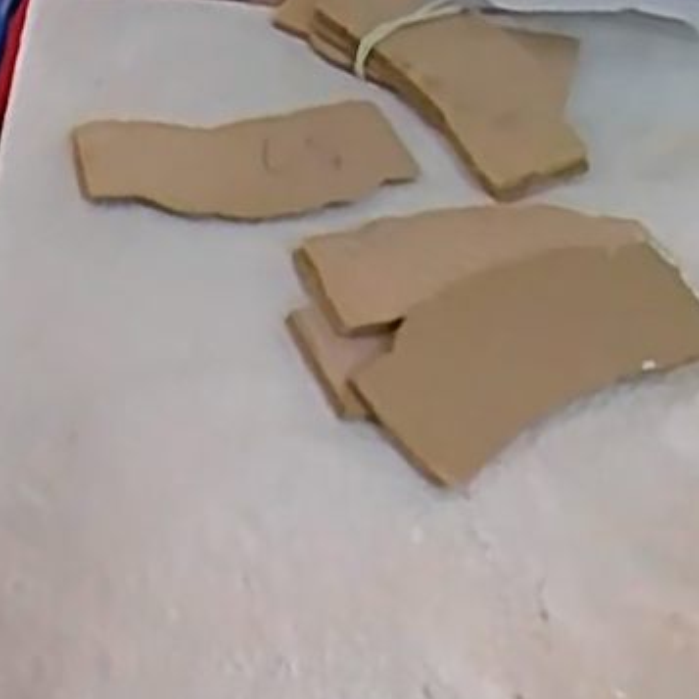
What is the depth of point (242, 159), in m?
0.42
